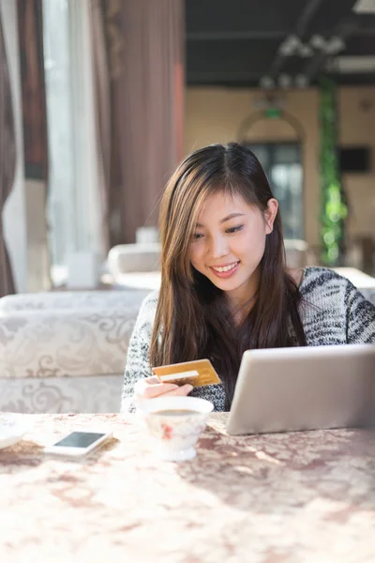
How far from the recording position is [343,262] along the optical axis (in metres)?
11.2

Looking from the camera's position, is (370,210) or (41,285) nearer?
(41,285)

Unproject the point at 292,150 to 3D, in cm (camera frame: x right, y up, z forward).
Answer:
(218, 270, 1412)

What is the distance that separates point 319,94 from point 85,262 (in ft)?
37.7

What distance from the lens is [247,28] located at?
9641mm

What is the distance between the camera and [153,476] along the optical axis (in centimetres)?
97

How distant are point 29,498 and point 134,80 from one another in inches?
270

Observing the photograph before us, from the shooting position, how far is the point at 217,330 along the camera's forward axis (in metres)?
1.63

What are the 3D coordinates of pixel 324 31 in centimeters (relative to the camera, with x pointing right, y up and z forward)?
(197, 359, 983)

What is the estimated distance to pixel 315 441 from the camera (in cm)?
110

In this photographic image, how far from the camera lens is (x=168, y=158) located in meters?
7.60

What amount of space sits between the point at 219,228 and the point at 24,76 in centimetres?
243

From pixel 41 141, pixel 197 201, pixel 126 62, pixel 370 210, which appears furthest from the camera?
pixel 370 210

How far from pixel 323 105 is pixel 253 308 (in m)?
10.7

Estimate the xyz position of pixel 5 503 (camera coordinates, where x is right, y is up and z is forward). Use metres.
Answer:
(-0.23, -0.29, 0.88)

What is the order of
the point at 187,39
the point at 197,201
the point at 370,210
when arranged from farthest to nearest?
the point at 370,210, the point at 187,39, the point at 197,201

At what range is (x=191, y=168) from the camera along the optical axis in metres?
1.51

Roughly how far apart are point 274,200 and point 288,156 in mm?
12874

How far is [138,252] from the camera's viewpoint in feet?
15.9

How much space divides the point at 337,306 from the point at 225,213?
37 cm

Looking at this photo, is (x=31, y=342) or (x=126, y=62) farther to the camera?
(x=126, y=62)

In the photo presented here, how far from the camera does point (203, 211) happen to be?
1.48 meters

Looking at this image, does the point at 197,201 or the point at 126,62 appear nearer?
the point at 197,201
